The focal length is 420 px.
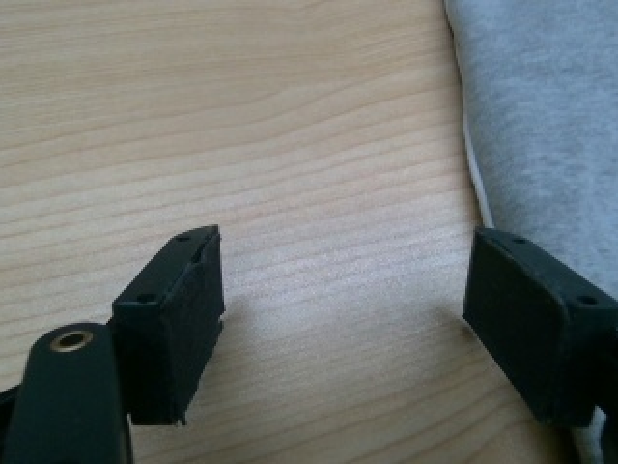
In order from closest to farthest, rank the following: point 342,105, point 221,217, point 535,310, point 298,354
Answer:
point 535,310 → point 298,354 → point 221,217 → point 342,105

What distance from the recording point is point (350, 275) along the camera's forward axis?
4.55 inches

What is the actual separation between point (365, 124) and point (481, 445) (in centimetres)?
10.0

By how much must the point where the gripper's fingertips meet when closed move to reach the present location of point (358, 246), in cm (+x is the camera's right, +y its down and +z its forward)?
(0.5, -0.3, 0.7)

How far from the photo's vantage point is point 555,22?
14.7cm

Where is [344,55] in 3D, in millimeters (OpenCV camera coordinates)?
(14, -68, 161)

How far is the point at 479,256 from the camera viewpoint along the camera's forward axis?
8.8 centimetres

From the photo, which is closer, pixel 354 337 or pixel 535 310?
pixel 535 310

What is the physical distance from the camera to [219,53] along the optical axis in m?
0.16

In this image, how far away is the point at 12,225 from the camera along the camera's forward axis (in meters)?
0.12

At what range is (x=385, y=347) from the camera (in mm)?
106

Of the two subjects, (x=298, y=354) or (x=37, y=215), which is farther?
(x=37, y=215)

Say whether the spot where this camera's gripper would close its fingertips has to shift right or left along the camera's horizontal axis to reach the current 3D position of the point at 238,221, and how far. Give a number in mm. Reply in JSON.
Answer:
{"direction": "left", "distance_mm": 29}

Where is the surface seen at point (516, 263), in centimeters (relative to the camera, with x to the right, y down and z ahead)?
(3.8, 0.6, 7.7)

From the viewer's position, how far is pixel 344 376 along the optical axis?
102 mm

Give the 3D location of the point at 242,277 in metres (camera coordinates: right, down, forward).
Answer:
(-0.018, 0.013, 0.116)

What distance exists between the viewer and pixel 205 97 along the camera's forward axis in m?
0.15

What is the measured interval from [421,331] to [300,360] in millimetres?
32

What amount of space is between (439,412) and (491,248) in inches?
1.65

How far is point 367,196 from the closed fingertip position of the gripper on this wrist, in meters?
0.03

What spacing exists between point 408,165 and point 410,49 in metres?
0.06

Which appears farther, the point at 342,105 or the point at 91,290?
the point at 342,105

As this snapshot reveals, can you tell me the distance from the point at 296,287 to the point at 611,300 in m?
0.07

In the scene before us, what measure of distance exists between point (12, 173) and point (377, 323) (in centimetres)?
12.4

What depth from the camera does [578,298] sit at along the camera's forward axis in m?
0.07

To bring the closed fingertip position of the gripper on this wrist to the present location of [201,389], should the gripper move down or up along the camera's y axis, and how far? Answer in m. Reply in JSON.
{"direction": "down", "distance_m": 0.031}

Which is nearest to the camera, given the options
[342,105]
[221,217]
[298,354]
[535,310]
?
[535,310]
